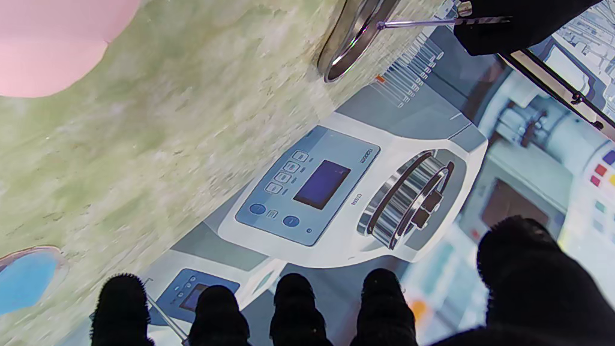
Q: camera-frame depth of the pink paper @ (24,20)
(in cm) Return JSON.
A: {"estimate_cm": 11.9}
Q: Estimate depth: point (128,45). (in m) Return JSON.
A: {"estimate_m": 0.168}
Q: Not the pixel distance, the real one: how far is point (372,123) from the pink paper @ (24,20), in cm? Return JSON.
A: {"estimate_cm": 78.5}
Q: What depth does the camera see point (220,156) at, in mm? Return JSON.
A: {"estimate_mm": 396}
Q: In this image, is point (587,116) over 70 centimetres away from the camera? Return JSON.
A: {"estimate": true}
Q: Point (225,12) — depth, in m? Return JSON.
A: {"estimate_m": 0.211}
